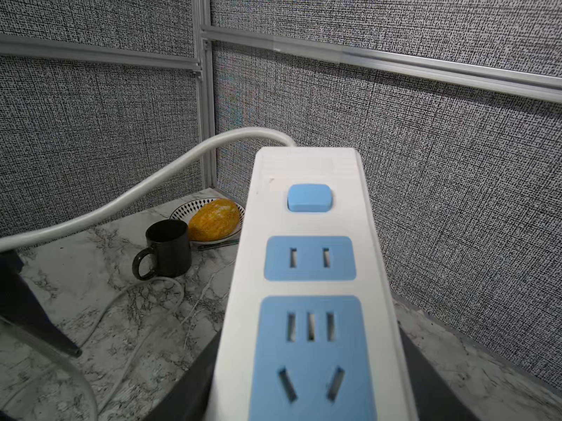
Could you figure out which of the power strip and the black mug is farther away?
the black mug
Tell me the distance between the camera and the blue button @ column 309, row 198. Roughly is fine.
around 11 centimeters
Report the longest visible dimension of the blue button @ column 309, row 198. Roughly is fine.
around 2 centimeters
